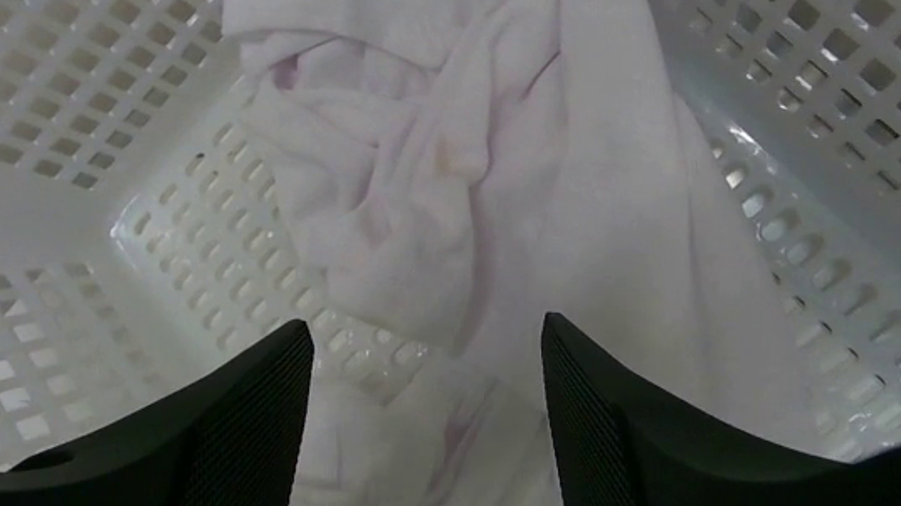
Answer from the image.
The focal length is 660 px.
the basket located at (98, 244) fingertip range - 15.9 centimeters
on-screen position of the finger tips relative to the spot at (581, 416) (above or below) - above
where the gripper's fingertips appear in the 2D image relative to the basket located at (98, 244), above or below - below
